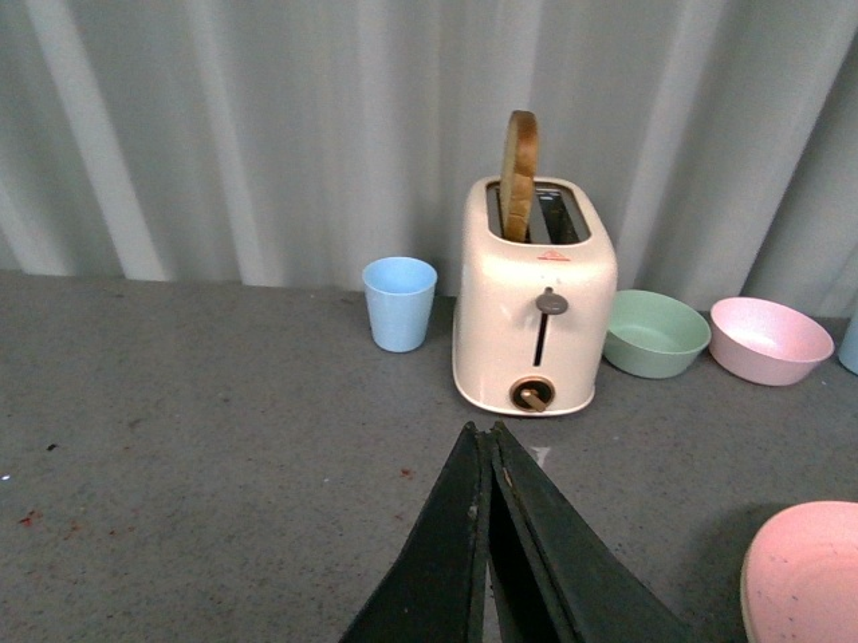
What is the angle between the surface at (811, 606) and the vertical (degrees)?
85
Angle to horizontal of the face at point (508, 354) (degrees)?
89
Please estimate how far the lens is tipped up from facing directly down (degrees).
57
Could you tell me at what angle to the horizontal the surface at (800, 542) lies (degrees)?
45
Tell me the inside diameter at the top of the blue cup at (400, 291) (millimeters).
76
